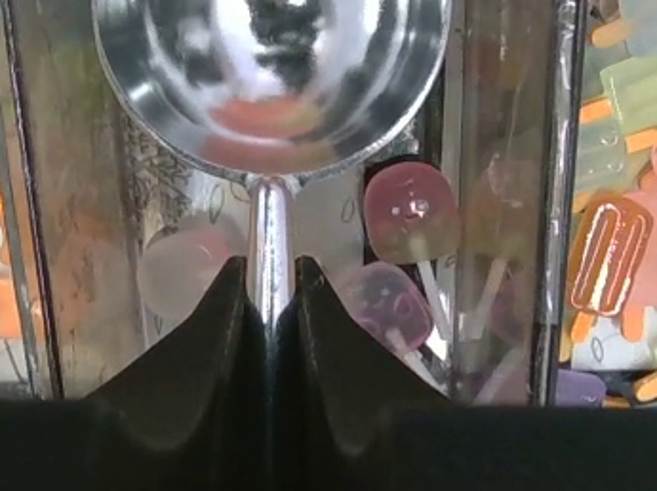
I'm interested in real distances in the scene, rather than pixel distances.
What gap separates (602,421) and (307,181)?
8.9 cm

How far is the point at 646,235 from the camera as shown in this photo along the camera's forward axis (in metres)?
0.170

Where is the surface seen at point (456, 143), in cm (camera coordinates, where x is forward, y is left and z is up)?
(16.7, -2.8, 2.3)

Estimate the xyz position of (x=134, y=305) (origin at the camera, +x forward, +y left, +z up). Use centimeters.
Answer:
(18.2, 4.8, -1.4)

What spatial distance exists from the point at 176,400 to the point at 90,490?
0.153 feet

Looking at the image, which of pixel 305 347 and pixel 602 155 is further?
pixel 602 155

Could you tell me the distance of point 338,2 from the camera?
0.384 feet

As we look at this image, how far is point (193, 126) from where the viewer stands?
119 millimetres

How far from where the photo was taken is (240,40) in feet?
0.387

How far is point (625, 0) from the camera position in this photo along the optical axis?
15.1 centimetres

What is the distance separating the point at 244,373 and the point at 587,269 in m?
0.104

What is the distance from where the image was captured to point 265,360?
0.347 ft

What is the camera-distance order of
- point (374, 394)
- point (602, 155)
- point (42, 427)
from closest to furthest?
1. point (42, 427)
2. point (374, 394)
3. point (602, 155)

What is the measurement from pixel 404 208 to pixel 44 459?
139mm

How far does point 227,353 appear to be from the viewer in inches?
3.71

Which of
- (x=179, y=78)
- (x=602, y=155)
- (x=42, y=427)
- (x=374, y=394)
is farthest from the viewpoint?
(x=602, y=155)

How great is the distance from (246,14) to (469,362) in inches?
3.96

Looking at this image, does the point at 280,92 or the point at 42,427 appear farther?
the point at 280,92

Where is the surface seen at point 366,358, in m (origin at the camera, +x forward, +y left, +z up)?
(0.095, -0.005, -0.014)

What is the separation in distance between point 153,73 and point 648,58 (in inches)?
4.00

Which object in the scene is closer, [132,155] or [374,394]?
[374,394]

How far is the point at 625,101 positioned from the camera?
0.158 meters

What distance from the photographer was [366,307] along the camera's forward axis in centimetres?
17.4
